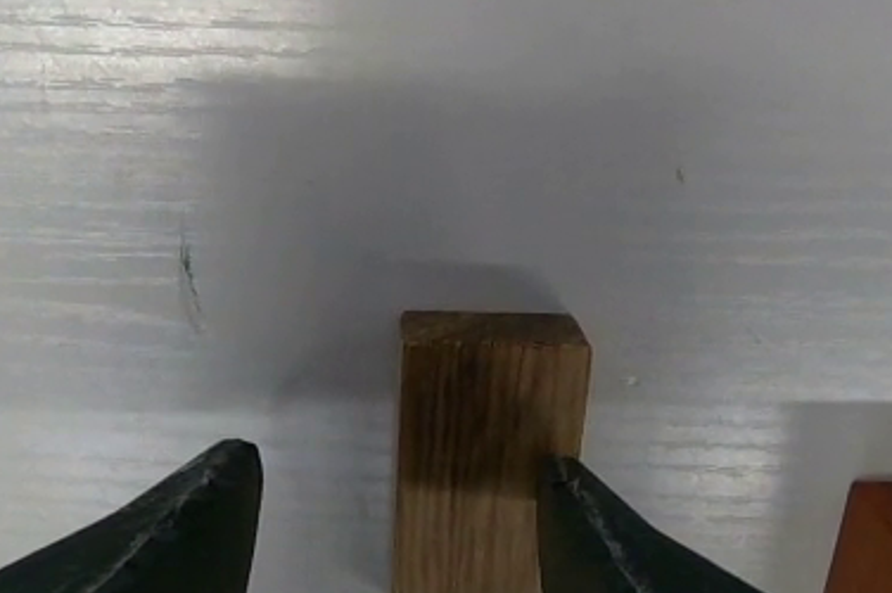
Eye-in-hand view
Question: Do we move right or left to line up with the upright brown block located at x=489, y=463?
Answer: right

